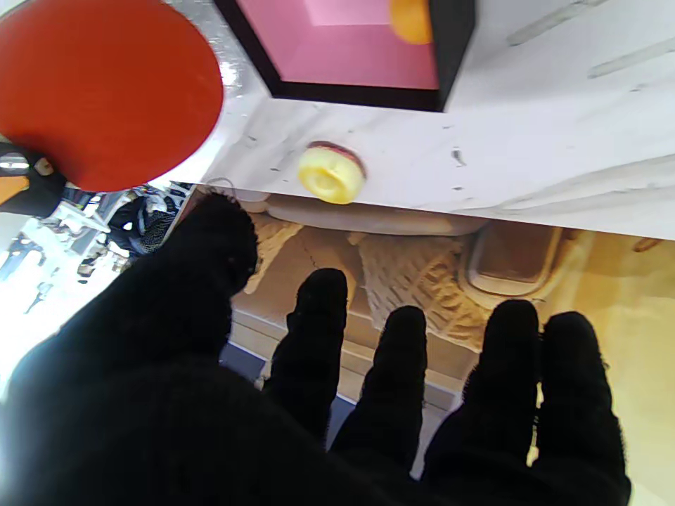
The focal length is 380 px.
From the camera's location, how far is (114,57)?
261 millimetres

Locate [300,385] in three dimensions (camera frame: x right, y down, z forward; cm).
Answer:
(-1.1, 4.1, 11.8)

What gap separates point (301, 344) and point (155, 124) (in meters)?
0.252

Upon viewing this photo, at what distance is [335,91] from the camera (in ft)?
0.832

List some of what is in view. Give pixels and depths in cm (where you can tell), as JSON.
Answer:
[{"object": "yellow ring-shaped donut toy", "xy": [332, 172]}, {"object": "red bat", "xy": [89, 92], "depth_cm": 26.4}]

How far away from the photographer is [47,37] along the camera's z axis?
24.1cm

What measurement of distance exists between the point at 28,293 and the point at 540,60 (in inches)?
145.79

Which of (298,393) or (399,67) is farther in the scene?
(399,67)

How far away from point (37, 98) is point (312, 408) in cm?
27.4

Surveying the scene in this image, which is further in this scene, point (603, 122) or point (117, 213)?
point (117, 213)

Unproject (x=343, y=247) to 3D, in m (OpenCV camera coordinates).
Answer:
(0.012, -0.010, 0.703)

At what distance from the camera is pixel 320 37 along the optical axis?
0.284 meters

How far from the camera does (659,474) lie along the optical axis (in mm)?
341

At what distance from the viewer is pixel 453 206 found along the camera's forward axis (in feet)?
1.527

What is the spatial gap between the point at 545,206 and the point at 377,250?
0.303 metres

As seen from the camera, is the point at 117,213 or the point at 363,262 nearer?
the point at 363,262

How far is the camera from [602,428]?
3.97 inches

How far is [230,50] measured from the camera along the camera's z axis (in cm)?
37.3
